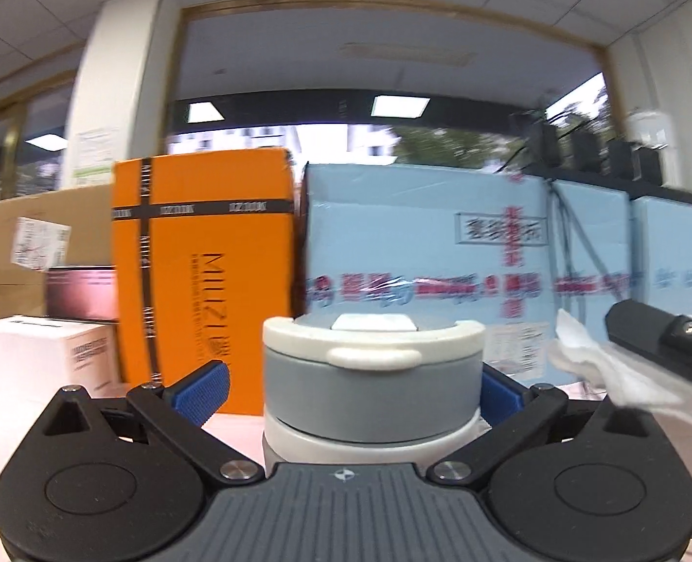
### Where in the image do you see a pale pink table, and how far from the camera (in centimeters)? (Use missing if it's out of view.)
(228,426), 35.2 cm

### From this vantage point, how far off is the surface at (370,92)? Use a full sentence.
In camera coordinates, the surface at (370,92) has a depth of 359.6 cm.

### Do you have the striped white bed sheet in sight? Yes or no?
no

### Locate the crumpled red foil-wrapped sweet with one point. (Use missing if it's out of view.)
missing

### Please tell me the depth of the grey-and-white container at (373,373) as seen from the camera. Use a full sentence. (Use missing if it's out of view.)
In this image, the depth of the grey-and-white container at (373,373) is roughly 9.0 cm.

